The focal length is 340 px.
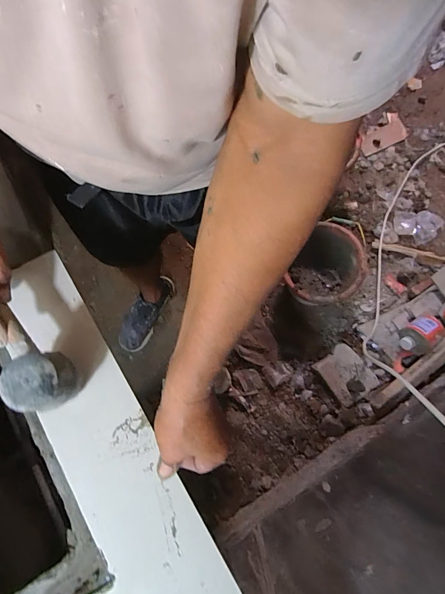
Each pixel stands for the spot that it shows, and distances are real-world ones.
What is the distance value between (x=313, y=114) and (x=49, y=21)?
14.7 cm

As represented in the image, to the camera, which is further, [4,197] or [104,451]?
[4,197]

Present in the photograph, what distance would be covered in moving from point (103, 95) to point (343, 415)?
1.166 metres

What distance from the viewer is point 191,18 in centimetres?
15.9

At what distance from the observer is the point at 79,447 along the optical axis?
39.0cm

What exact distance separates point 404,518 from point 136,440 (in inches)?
19.42

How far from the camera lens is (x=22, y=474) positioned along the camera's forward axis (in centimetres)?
113.3

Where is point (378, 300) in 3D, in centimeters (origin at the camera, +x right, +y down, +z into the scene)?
(57.1, 1.4, 124.6)

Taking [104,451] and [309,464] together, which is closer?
[104,451]

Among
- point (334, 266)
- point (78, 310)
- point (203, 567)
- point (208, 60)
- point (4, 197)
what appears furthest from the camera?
point (334, 266)

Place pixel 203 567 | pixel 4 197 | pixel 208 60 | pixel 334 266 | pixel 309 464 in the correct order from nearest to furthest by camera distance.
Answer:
pixel 208 60 → pixel 203 567 → pixel 4 197 → pixel 309 464 → pixel 334 266

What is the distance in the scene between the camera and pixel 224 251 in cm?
28.0

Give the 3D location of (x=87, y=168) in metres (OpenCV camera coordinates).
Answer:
(-0.127, -0.121, 0.320)

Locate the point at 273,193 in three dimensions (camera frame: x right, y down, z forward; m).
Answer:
(0.037, -0.075, 0.249)

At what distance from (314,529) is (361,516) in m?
0.108

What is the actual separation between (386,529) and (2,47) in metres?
0.769

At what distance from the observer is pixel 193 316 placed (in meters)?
0.318

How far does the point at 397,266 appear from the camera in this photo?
133.5cm

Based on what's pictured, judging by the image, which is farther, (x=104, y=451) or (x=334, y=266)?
(x=334, y=266)

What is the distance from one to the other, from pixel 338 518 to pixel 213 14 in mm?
815

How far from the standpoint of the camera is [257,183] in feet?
0.835

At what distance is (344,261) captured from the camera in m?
1.200

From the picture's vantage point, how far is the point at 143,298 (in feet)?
3.747
